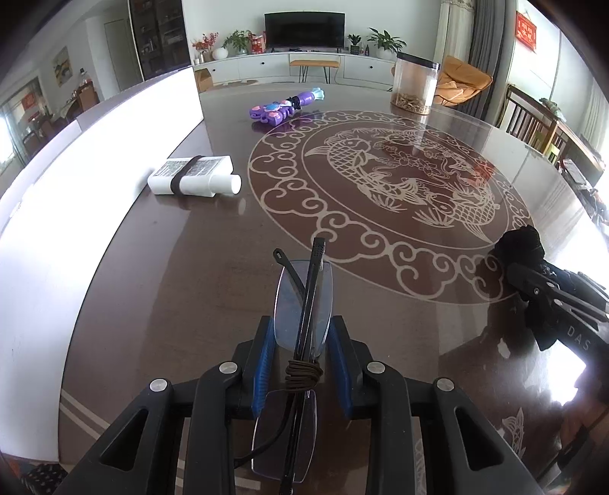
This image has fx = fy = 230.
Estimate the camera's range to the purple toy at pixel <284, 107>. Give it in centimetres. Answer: Roughly 27.7 centimetres.
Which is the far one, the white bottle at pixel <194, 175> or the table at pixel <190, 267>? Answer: Probably the white bottle.
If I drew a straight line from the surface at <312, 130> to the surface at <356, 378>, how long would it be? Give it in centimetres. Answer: Straight line: 29.0 centimetres.
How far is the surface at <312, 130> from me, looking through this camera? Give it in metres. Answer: Looks like 0.268 metres.
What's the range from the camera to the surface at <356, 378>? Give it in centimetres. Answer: It's roughly 7.1 centimetres from the lens.
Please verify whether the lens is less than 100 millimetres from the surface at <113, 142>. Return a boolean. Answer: false
